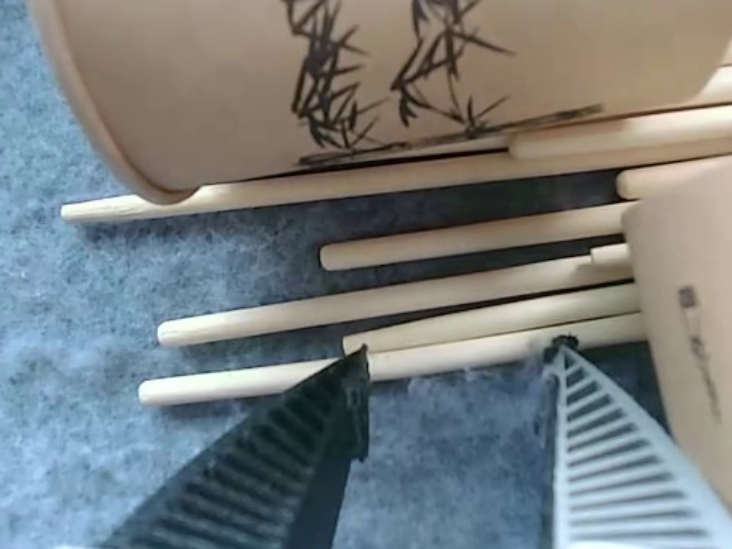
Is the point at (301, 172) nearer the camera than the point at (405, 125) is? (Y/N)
N.
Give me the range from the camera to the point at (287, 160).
About 103 mm.
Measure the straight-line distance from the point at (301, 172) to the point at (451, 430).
About 61 mm.
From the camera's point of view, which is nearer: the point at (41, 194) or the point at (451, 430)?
The point at (451, 430).
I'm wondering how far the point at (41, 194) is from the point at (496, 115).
About 114 mm.
